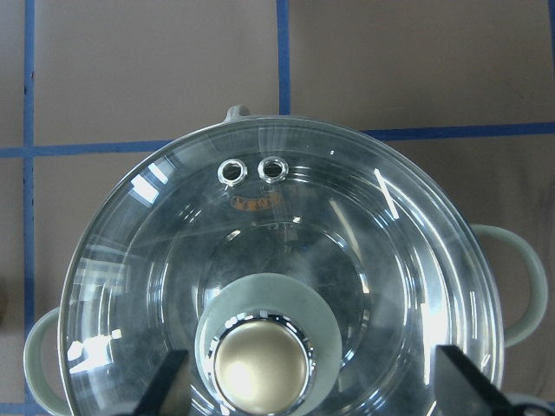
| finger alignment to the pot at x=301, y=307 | left 0.2 centimetres, then up 1.3 centimetres |
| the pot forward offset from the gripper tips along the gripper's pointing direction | 1.9 centimetres |
